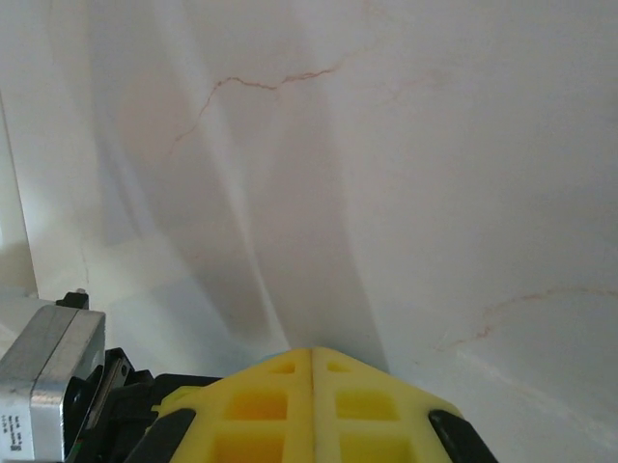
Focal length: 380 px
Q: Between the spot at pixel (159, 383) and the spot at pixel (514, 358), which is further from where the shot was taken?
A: spot at pixel (159, 383)
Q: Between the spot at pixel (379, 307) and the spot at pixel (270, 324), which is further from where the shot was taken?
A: spot at pixel (270, 324)
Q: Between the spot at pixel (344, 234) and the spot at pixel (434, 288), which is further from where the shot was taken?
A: spot at pixel (344, 234)
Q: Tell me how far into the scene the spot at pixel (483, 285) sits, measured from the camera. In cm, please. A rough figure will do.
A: 12
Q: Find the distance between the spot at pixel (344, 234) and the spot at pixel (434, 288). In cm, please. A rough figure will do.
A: 4
